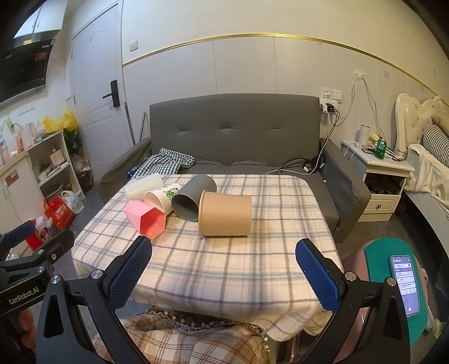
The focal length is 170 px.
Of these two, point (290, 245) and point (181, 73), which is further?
point (181, 73)

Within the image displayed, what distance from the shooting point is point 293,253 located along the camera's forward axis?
0.270 metres

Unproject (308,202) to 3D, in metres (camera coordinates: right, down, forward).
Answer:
(0.205, 0.037, 0.388)

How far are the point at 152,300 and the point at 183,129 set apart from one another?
1.039 meters

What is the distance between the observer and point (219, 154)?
1.086 m

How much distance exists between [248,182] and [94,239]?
0.438 meters

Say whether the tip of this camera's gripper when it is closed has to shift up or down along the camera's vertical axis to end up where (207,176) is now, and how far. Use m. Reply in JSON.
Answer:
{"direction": "up", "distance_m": 0.063}

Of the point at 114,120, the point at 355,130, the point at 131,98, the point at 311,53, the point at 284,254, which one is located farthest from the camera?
the point at 114,120

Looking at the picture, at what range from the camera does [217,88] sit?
101.3cm

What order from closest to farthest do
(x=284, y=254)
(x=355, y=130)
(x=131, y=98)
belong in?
(x=284, y=254)
(x=355, y=130)
(x=131, y=98)

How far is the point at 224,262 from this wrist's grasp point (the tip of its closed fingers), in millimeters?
165

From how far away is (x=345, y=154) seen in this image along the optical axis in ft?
3.025

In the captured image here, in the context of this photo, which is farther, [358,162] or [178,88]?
[178,88]

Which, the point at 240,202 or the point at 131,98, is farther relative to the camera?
the point at 131,98

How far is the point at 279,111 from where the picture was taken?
911mm

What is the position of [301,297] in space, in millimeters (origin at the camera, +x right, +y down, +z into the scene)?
(112, 159, 196)

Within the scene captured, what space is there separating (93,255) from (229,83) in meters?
1.136

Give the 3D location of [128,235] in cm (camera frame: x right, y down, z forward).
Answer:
(-21.3, 10.5, 32.9)

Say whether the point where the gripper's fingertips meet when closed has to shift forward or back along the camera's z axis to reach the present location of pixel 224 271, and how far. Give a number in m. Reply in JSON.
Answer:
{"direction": "forward", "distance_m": 0.125}

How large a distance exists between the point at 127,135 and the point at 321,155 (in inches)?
60.58

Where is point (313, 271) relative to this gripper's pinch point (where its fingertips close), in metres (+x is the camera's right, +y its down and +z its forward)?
(0.048, 0.010, -0.051)

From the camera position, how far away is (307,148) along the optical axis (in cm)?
95.2

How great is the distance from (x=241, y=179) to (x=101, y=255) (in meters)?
0.422

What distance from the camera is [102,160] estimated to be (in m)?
1.549

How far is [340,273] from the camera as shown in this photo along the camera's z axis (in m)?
0.064

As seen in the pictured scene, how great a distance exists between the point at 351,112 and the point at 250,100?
0.731 metres

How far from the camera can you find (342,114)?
35.66 inches
